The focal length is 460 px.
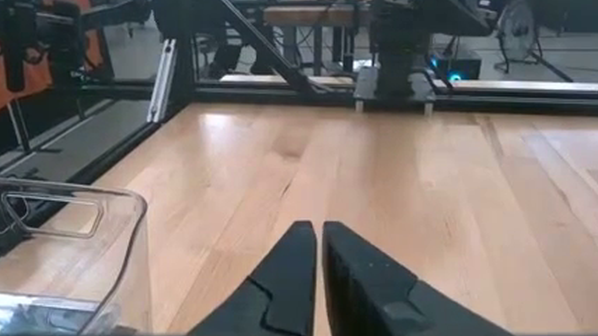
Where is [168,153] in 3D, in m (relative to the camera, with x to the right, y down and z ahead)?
(-0.176, -0.020, 0.604)

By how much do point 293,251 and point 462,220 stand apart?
0.40 m

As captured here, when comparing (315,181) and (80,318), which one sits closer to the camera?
(80,318)

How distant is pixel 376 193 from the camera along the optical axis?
1.625ft

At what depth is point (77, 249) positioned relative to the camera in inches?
15.74

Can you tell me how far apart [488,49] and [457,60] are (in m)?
1.70

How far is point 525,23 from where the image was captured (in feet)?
14.36

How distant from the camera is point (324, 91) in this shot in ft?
2.51

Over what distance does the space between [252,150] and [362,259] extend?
529mm

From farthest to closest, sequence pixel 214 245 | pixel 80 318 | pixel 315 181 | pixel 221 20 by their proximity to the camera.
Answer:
pixel 221 20 > pixel 315 181 > pixel 214 245 > pixel 80 318

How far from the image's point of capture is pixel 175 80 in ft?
2.55

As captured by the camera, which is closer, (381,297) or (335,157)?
(381,297)

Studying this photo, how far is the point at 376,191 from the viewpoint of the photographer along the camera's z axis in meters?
0.50

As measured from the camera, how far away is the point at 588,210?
46.0 centimetres

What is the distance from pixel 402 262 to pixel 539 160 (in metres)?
0.29

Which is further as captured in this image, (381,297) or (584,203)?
(584,203)

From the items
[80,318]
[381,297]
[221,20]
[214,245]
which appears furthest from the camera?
[221,20]

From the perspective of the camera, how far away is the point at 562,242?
1.351ft

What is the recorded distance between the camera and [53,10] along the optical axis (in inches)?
30.64

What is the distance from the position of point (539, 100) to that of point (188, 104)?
22.80 inches

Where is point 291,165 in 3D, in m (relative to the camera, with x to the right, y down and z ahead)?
(-0.010, -0.003, 0.563)

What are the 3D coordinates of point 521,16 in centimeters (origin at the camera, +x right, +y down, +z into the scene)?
(214.2, -146.6, 444.3)

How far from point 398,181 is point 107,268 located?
1.049 ft
